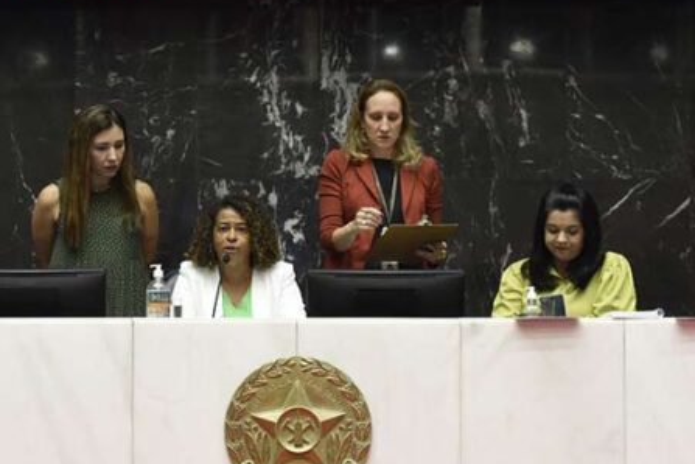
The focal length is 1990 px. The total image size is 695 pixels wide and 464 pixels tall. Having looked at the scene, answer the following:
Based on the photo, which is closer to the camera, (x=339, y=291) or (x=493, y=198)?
(x=339, y=291)

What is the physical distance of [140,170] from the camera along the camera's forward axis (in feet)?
27.6

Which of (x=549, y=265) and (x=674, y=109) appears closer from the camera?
(x=549, y=265)

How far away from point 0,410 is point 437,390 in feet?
4.30

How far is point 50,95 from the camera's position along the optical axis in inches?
332

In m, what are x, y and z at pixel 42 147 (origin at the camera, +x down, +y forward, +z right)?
(-0.36, 8.44, -1.30)

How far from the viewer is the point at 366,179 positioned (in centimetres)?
770

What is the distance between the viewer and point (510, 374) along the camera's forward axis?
6019 mm

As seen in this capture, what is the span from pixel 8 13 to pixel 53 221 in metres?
1.53

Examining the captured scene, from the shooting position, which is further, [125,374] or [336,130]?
[336,130]

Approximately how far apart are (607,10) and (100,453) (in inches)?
139

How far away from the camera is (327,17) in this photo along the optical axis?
333 inches

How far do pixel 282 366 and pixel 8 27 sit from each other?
3019 mm

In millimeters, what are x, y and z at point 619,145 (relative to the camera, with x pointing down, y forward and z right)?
(-368, 8527, 1153)

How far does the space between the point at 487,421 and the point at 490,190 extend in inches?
103

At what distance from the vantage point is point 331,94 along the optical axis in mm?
8471

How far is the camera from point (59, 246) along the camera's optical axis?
7.16 metres

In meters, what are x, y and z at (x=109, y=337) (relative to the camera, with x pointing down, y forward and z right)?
(0.32, 5.99, -0.72)

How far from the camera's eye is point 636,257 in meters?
8.51

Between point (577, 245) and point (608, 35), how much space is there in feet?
6.38

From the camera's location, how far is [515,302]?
22.4ft
